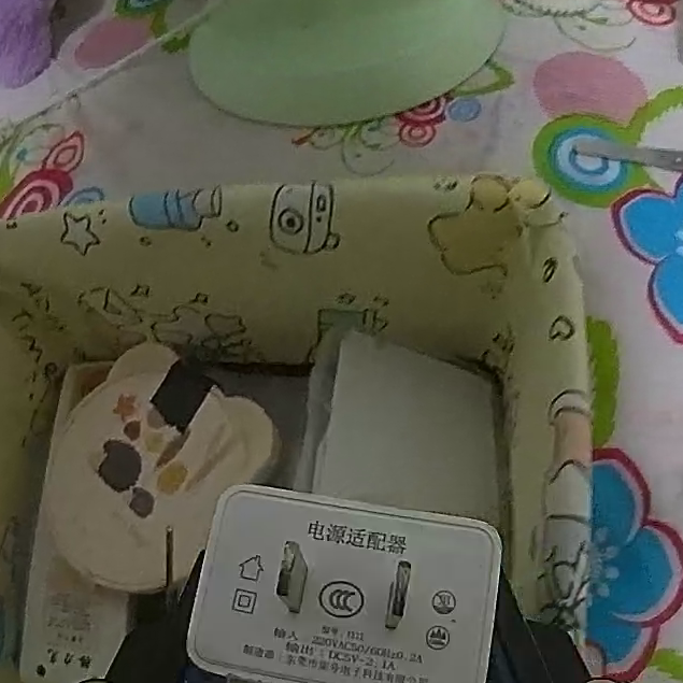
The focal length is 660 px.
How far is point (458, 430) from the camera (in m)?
0.189
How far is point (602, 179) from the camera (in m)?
0.268
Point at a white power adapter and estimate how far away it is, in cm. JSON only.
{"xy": [329, 597], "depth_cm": 8.5}
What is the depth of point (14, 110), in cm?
36.3
